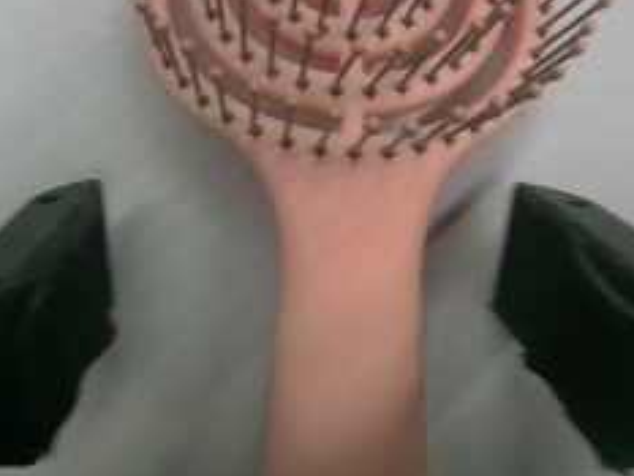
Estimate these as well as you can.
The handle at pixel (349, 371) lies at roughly 3.5 in from the camera.
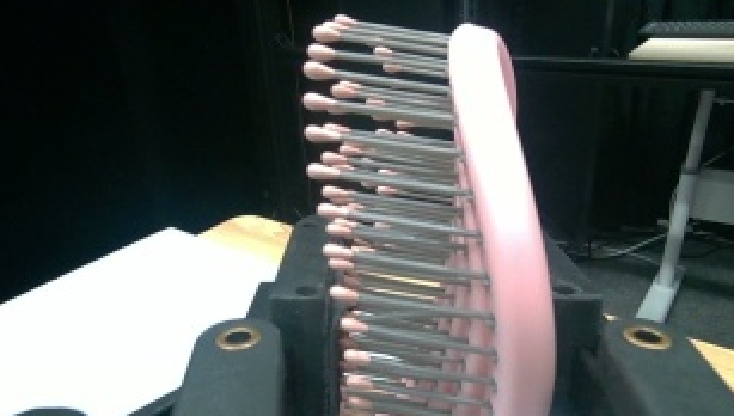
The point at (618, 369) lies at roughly 2.6 in from the camera.
